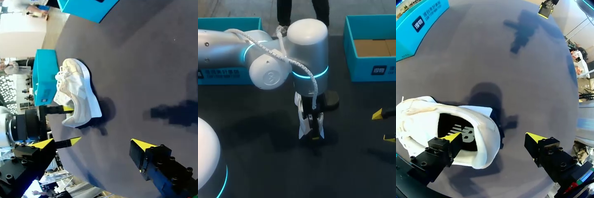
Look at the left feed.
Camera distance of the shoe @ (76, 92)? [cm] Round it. 31cm
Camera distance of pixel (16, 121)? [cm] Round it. 19cm
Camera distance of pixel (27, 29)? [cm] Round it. 339cm
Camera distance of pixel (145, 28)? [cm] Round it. 19cm
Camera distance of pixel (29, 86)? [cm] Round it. 591cm
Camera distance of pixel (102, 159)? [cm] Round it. 36cm
